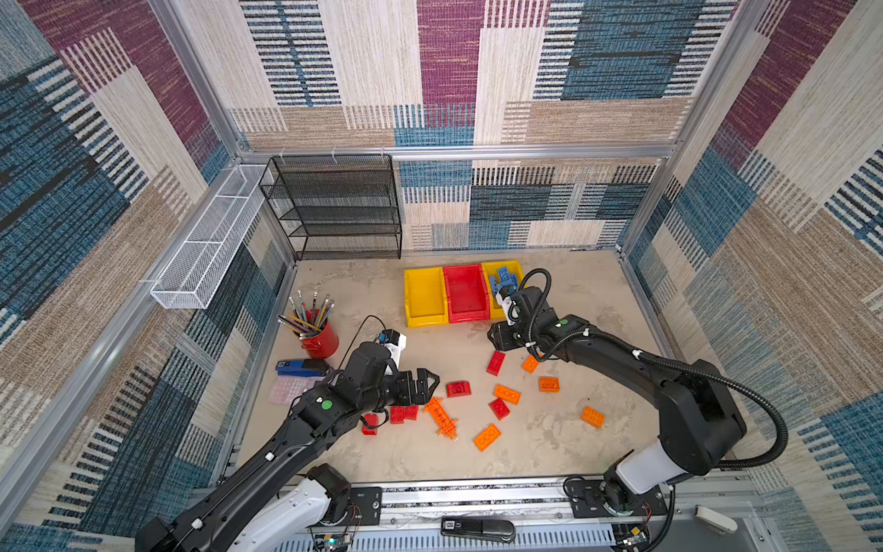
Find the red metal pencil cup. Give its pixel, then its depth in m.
(319, 347), 0.913 m
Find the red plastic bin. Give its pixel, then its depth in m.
(472, 293), 1.132 m
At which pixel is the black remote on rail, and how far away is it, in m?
(500, 530), 0.669 m
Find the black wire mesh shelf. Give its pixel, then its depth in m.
(326, 207), 1.124 m
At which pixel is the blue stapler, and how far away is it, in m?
(283, 367), 0.924 m
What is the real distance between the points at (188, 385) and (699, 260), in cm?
127.5
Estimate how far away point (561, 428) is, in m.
0.854
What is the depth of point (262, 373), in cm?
96.4
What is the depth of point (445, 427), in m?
0.839
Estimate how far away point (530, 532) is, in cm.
72.0
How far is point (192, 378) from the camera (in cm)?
78.0
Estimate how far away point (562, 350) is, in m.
0.631
